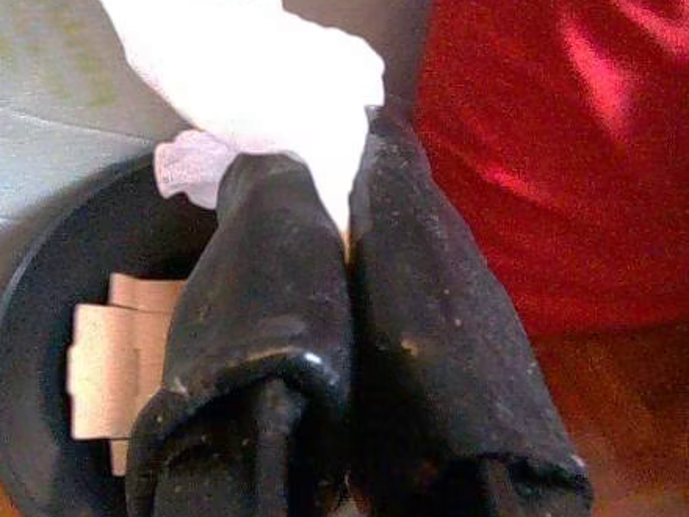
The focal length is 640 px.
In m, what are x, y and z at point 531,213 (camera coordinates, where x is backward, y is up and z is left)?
(-0.467, 0.033, -0.135)

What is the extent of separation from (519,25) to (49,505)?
1.299 ft

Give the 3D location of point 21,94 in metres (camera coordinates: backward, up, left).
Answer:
(-0.365, 0.097, 0.191)

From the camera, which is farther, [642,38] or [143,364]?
[143,364]

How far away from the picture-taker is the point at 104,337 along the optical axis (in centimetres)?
48.7

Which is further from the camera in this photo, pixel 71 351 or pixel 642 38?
pixel 71 351

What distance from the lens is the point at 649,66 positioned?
1.136 ft

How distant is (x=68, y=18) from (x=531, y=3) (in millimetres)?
247

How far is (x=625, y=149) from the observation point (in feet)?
1.337

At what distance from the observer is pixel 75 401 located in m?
0.465

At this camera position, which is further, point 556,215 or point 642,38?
point 556,215

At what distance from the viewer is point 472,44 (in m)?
0.376

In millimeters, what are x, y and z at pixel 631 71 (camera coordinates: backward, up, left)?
(-348, 101, -155)

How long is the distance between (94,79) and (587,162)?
315 mm

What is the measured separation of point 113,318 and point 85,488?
123mm

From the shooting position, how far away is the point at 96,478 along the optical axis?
0.458 meters

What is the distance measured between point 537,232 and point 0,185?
1.266 feet

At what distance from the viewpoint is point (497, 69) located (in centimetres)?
37.6

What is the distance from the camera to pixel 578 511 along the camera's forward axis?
0.265 feet

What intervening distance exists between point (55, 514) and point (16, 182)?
21.7cm

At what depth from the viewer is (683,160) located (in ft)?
1.409
